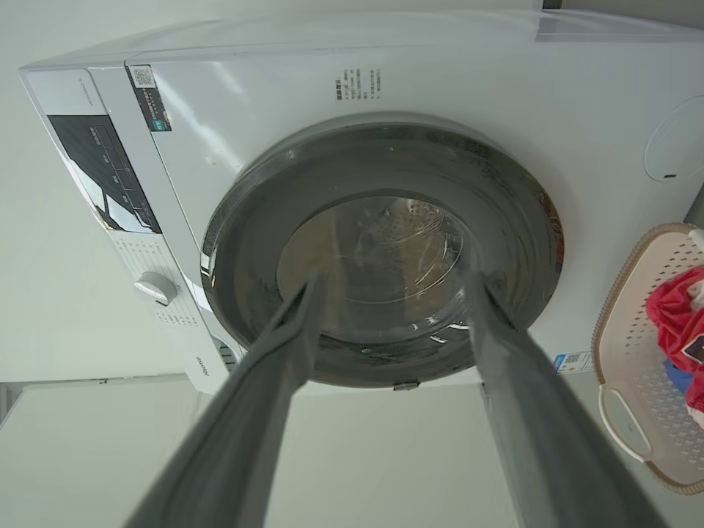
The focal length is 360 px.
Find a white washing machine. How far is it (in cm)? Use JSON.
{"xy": [380, 147], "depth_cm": 36.1}
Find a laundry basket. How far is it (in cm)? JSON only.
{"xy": [693, 460], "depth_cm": 44.4}
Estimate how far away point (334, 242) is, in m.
0.519
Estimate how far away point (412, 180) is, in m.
0.403
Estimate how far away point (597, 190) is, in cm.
47.3
